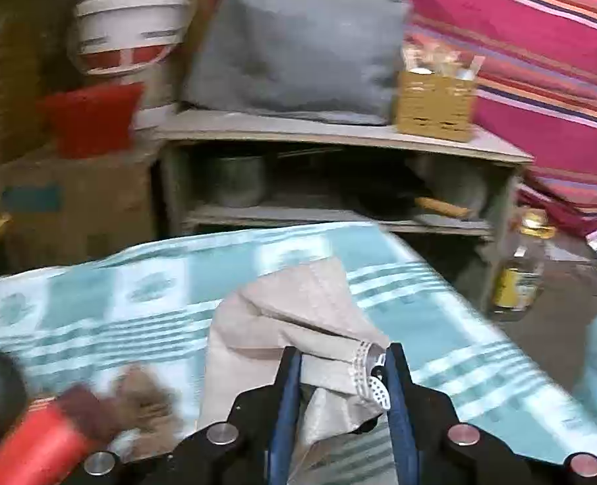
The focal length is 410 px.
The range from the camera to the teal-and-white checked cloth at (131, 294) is 0.382m.
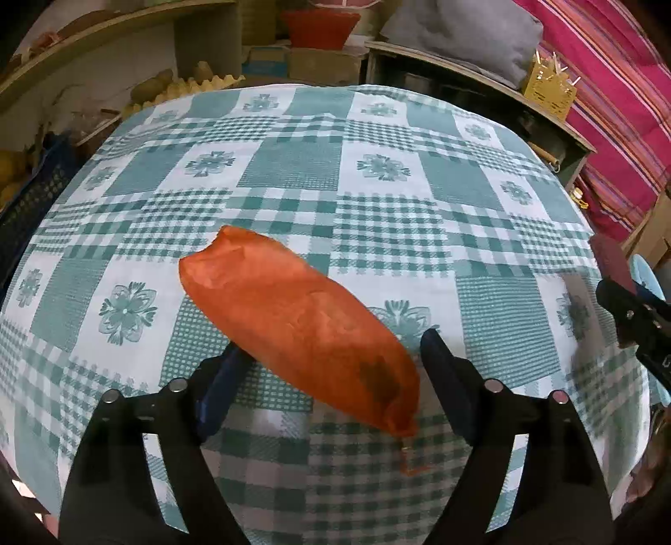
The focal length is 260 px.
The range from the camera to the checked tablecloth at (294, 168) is 0.202m.
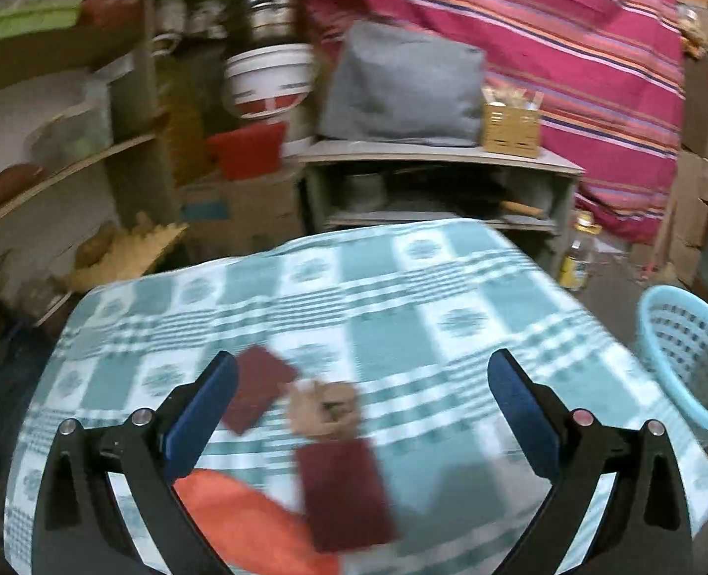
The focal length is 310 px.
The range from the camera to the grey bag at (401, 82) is 0.653m.
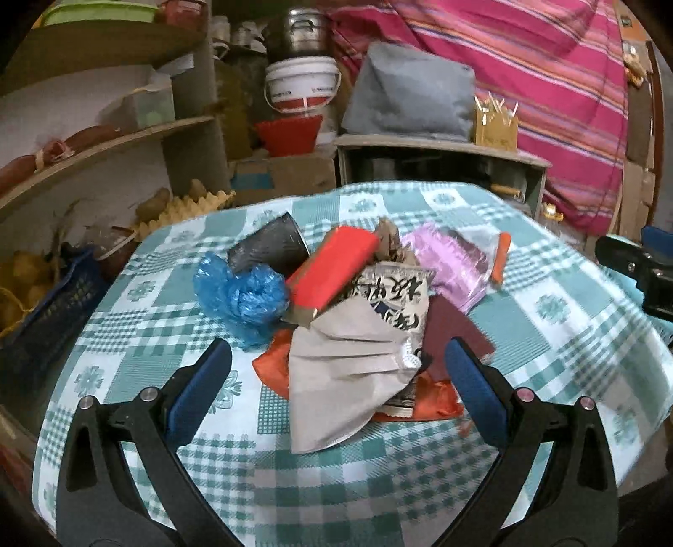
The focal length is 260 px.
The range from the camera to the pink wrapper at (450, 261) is 0.231m.
